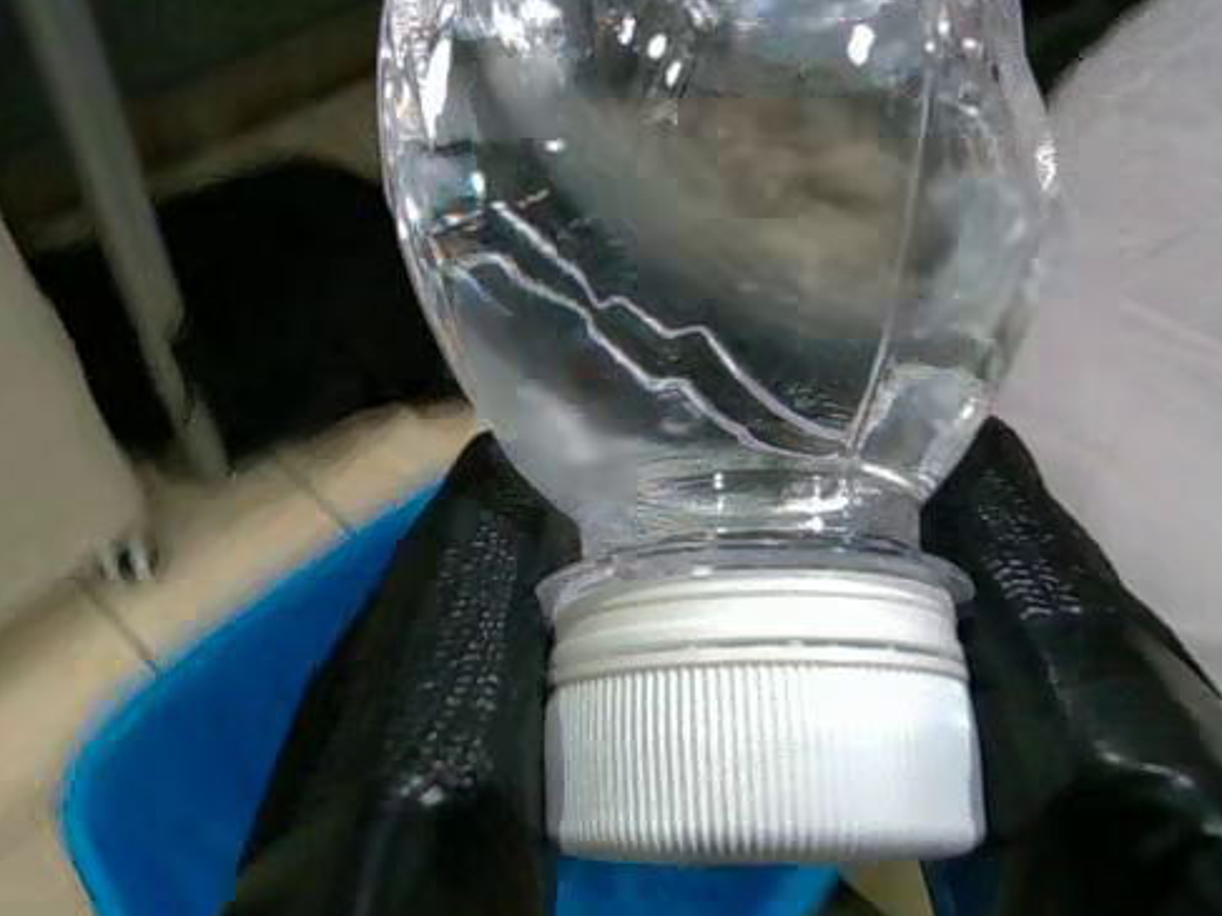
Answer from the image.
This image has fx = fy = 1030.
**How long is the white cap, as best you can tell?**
1.0 inches.

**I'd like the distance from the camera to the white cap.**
2.4 inches.

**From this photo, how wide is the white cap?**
0.7 inches.

